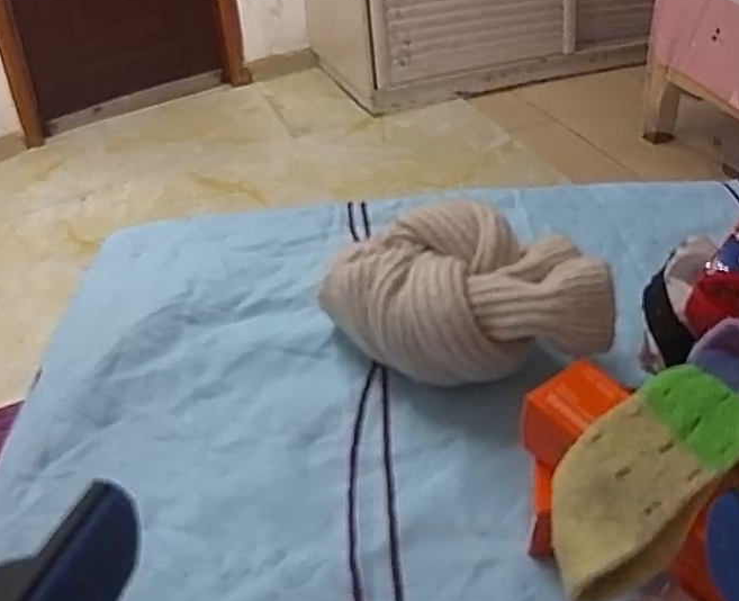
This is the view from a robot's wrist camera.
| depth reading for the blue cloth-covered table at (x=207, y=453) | 24 centimetres. |
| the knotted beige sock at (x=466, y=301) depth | 23 centimetres. |
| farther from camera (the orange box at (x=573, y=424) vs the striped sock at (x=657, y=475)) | The orange box. |
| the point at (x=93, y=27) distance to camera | 226 centimetres. |
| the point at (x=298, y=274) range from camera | 31 centimetres. |
